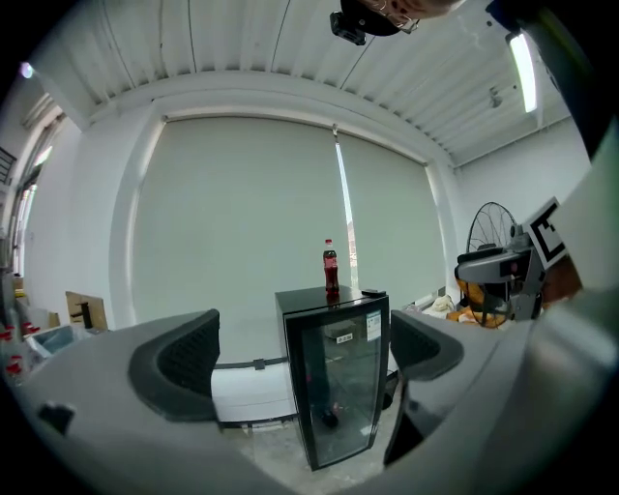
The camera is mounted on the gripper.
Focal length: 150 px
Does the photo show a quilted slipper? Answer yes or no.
No
Between the spot at pixel (389, 123) and the fridge, which is nearer the lens? Use a full sentence. Answer "NOT_FOUND" if you can't see it.
Between the fridge and the spot at pixel (389, 123), the one more in the foreground is the fridge.
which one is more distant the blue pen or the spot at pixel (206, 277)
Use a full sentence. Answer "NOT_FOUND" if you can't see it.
NOT_FOUND
